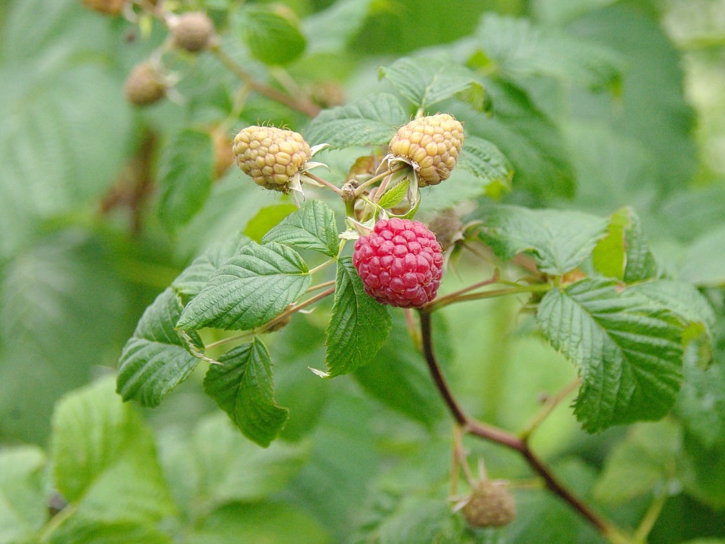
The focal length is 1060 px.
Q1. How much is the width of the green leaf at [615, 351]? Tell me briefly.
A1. About 0.032 m across.

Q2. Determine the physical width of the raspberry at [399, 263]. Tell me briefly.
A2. About 0.019 m across.

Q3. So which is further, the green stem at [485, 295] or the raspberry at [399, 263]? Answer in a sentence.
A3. The green stem is more distant.

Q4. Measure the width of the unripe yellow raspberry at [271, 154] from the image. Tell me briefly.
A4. Approximately 0.013 m.

